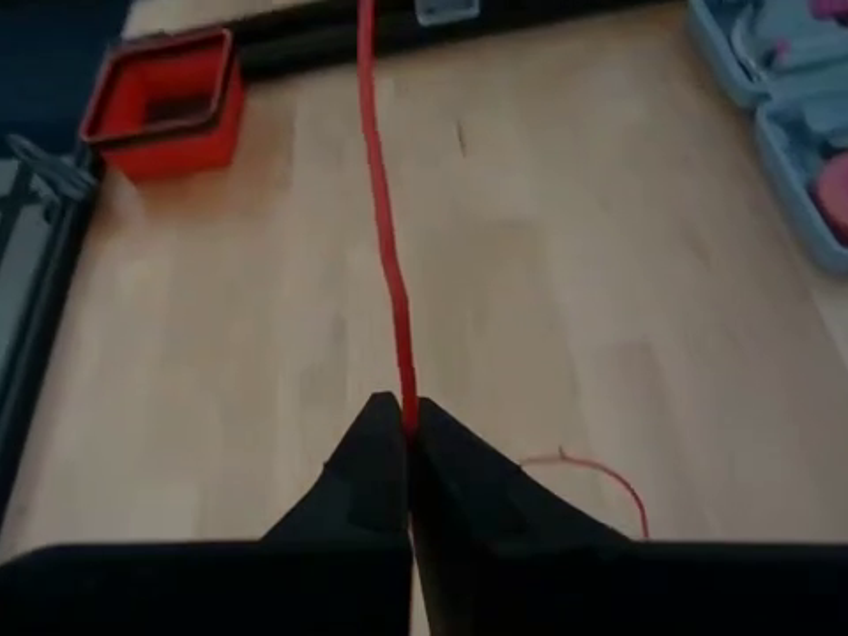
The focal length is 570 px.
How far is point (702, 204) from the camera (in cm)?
35.0
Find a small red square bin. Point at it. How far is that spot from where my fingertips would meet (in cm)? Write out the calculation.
Where the fingertips would meet: at (413, 422), depth ≈ 11.0 cm
Small red square bin: at (166, 105), depth ≈ 50.1 cm
Forward = object depth − fingertip depth = 50.1 − 11.0 = 39.1 cm
Right of the fingertips ≈ -18.0 cm
Down from the fingertips ≈ -21.1 cm
Total distance = √(forward² + right² + down²) = √(39.1² + (-18.0)² + (-21.1)²) = 47.9 cm
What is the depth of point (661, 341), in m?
0.31
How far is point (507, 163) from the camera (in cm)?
39.9
